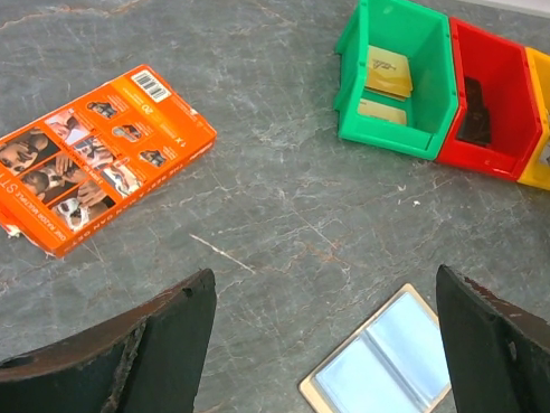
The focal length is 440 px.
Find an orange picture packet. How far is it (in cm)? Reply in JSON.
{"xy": [79, 156], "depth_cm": 36.4}
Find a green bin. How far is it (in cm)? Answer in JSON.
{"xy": [387, 72], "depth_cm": 55.0}
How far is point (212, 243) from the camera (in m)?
0.404
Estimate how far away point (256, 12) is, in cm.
53.3
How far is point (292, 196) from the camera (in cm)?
45.2
